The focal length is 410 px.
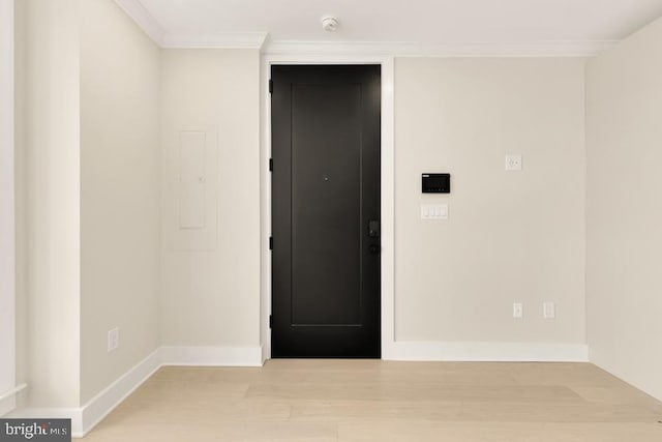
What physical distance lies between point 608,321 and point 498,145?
1.61m

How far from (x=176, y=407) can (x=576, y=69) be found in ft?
13.1

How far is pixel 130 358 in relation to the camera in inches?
112

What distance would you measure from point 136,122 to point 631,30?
3.83 m

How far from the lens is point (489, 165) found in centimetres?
341

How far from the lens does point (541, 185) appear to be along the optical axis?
340 centimetres

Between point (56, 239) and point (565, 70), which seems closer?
point (56, 239)

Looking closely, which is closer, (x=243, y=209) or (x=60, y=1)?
(x=60, y=1)

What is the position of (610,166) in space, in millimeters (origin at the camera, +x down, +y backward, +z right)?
(-420, -3113, 2145)

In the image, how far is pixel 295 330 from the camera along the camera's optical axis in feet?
11.3

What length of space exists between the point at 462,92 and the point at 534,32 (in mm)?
668

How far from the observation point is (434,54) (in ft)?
11.2

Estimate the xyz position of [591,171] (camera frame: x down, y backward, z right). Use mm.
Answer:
(-407, -3328, 2132)

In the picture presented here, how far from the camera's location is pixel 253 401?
8.79 feet

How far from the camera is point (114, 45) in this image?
2609 mm

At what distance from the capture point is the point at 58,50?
2.25 m

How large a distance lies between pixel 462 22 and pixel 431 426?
9.10 ft

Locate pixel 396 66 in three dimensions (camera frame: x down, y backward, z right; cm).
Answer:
(-130, -343, 55)

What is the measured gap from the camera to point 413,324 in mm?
3414

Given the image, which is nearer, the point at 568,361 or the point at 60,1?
the point at 60,1

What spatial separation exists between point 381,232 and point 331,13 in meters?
1.71
